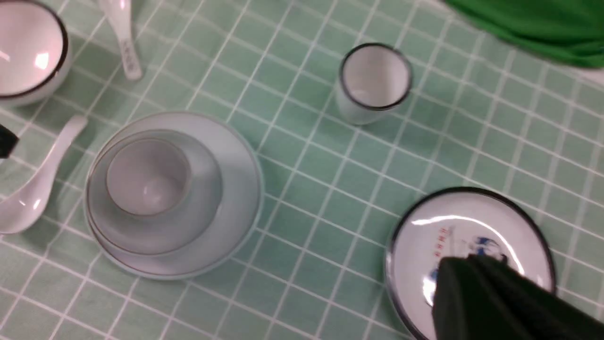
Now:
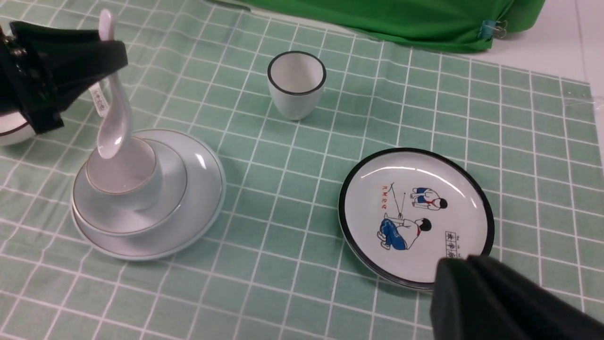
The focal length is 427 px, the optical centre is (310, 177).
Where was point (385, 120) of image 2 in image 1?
[461, 142]
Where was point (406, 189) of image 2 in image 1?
[467, 237]
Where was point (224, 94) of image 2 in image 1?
[278, 72]
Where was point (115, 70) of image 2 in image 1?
moved
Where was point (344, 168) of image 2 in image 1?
[401, 197]
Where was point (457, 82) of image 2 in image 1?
[557, 105]
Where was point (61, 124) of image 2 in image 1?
moved
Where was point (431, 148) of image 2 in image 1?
[506, 188]
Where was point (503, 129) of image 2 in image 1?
[594, 178]
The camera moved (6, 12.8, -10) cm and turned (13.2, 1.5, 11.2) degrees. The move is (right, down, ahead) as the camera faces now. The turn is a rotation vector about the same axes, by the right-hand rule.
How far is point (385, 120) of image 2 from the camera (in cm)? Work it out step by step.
In image 1: (461, 142)
Lens distortion: small
Corrected for the turn = (461, 142) rotated by (-13.2, -1.5, -11.2) degrees = (449, 213)
Disparity in y = 213 − 120 = 93 px
Pixels from centre = 213 − 177 = 36 px
Depth = (focal length × move down − pixels from centre × move ahead) / disparity = (427 × 12.8 − 36 × (-10)) / 93 = (5465.6 − (-360)) / 93 = 5825.6 / 93 = 62.6 cm
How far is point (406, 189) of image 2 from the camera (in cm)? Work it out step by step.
In image 1: (467, 237)
Lens distortion: small
Corrected for the turn = (467, 237) rotated by (-13.2, -1.5, -11.2) degrees = (481, 308)
Disparity in y = 308 − 189 = 119 px
Pixels from centre = 308 − 177 = 131 px
Depth = (focal length × move down − pixels from centre × move ahead) / disparity = (427 × 12.8 − 131 × (-10)) / 119 = (5465.6 − (-1310)) / 119 = 6775.6 / 119 = 56.9 cm
